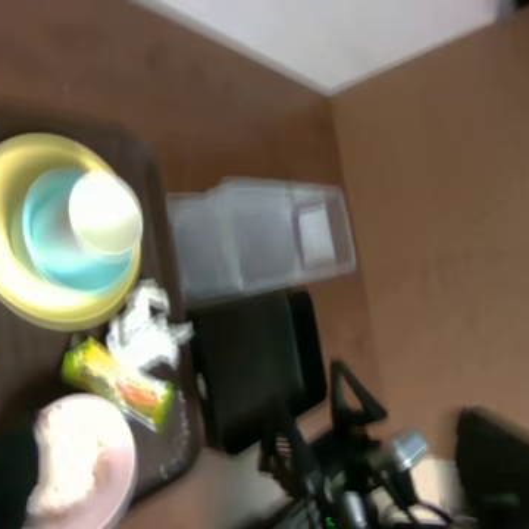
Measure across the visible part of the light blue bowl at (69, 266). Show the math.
Real size ~ 11.7 cm
Edge pixels: (37, 180), (99, 290)
Size in pixels = sqrt((99 - 37)**2 + (290 - 180)**2) = 126 px
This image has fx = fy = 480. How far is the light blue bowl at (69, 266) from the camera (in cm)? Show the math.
Distance from the camera = focal length * real size / size in pixels = 480 * 11.7 / 126 = 44.6 cm
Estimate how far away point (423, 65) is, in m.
0.95
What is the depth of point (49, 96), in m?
0.50
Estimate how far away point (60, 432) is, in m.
0.43
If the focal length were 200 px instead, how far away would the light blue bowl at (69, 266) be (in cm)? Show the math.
Distance from the camera = focal length * real size / size in pixels = 200 * 11.7 / 126 = 18.6 cm
